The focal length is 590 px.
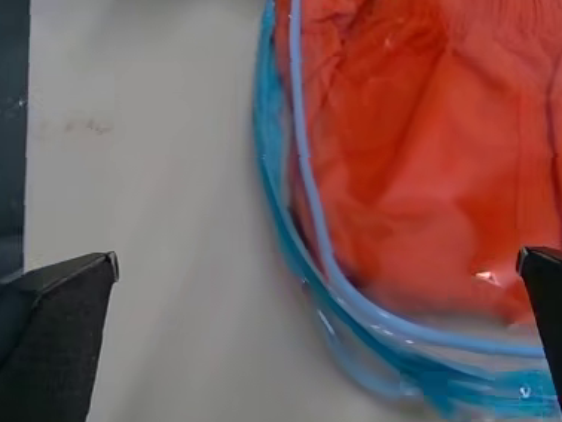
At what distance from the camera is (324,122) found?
8.88 inches

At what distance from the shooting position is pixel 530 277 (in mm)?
99

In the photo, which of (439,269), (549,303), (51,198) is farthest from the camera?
(51,198)

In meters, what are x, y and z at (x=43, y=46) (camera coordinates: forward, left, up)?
(0.322, 0.128, 0.089)

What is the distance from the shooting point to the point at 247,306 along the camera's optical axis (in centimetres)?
21.5

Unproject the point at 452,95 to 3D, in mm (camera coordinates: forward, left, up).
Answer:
(215, -63, 42)

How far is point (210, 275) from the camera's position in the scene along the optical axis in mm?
225

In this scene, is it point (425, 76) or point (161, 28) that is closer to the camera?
point (425, 76)

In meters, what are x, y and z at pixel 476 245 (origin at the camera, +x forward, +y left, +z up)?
(0.189, -0.064, -0.011)

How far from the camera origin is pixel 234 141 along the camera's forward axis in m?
0.259

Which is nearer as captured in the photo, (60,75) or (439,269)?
(439,269)

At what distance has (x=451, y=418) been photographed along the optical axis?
19.0cm

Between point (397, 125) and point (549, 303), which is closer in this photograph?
point (549, 303)

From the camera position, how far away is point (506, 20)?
23.8 centimetres

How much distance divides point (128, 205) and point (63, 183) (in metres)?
0.036

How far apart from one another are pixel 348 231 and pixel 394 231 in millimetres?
16

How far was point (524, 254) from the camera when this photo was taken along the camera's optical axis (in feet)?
0.333

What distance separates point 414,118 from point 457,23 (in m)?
0.055

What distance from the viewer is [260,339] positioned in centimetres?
20.9

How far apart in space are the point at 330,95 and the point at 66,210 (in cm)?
12.4

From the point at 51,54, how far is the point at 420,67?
0.200 m

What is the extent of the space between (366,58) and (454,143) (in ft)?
0.186

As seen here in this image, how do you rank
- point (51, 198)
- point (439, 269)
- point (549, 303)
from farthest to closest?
point (51, 198) → point (439, 269) → point (549, 303)
